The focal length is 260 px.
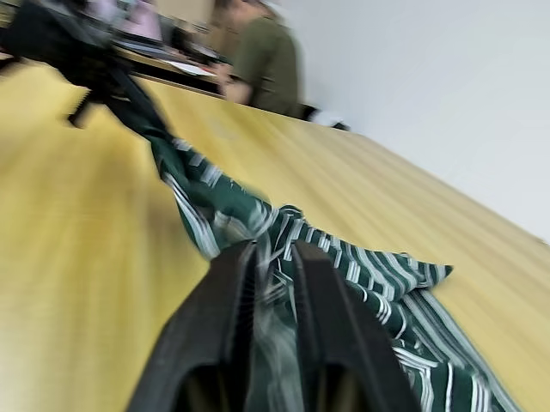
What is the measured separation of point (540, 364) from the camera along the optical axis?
0.881ft

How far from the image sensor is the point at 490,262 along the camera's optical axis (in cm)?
44.0

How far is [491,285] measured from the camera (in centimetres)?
37.8

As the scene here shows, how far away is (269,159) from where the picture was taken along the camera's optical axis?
546 millimetres

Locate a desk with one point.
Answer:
(203, 101)

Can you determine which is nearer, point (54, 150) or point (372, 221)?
point (54, 150)

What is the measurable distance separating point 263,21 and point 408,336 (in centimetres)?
113.5

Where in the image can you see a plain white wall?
(430, 86)

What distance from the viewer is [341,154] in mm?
729

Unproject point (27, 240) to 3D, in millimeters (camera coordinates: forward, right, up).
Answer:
(217, -208, -16)

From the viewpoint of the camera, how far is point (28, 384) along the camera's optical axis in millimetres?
145

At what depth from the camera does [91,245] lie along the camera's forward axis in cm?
23.0

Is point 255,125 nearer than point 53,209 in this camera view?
No

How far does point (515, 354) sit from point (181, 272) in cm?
35.4

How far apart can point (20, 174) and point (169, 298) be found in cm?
23.1

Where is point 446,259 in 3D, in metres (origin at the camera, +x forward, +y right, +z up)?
(0.405, 0.264, -0.059)

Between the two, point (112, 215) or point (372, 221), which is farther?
point (372, 221)

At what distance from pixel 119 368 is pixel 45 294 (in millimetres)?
81

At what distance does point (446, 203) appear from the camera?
0.639m
